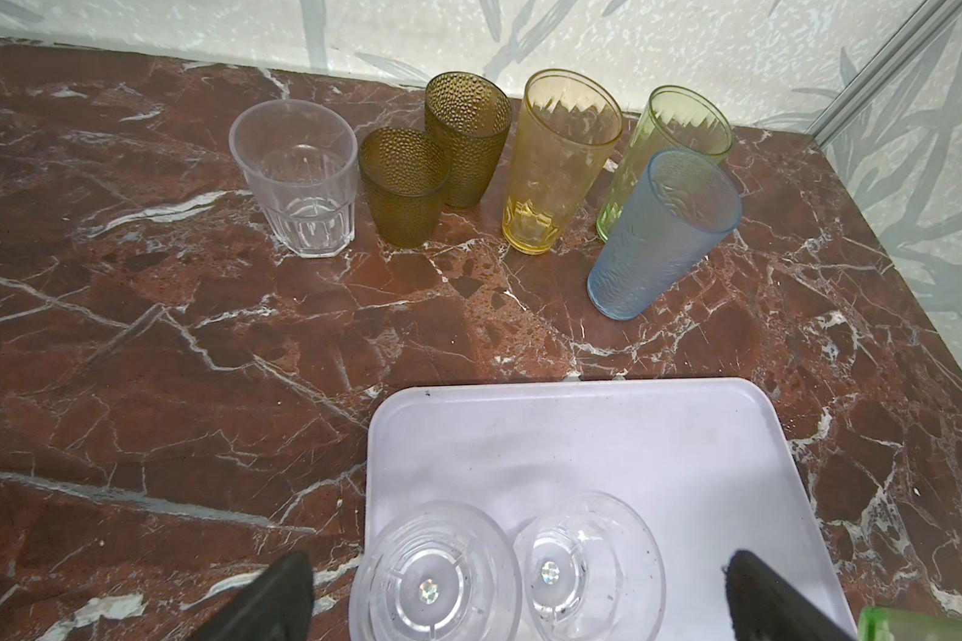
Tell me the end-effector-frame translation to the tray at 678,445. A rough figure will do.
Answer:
Right: 146 mm; down: 161 mm; forward: 236 mm
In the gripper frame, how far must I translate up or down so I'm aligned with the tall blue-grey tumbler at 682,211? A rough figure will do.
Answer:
Up: 29 mm
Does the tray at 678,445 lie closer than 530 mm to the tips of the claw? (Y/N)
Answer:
Y
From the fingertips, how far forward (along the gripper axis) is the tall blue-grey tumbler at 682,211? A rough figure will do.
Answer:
270 mm
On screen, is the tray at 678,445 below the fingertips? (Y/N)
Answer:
N
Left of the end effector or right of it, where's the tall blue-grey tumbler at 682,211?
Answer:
Right
